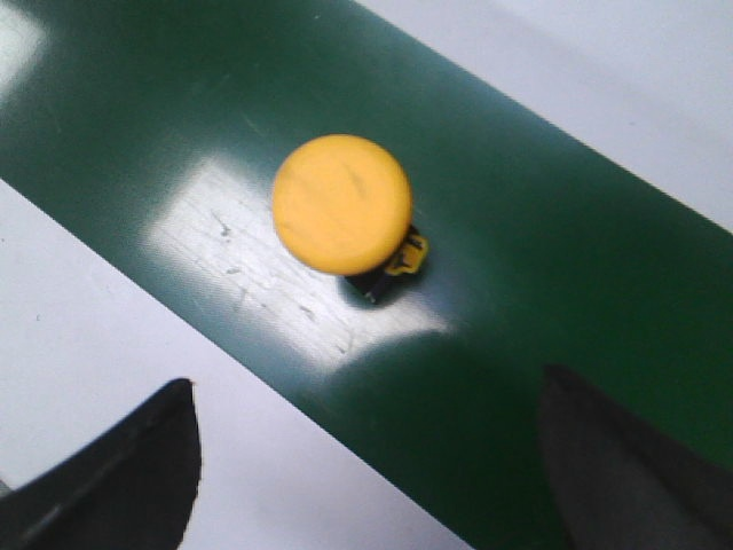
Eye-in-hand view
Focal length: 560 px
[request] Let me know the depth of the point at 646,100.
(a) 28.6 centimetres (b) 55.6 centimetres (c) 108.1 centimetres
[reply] a
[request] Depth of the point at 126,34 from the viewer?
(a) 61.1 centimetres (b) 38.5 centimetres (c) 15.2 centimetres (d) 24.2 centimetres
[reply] d
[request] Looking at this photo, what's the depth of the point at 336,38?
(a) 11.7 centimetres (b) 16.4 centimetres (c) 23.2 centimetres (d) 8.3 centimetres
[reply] c
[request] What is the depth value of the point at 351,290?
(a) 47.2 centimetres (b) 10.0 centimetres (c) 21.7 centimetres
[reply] c
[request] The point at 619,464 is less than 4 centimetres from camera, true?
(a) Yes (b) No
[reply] b
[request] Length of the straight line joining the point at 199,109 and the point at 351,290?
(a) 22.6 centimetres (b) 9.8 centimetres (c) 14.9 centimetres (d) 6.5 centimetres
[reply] b
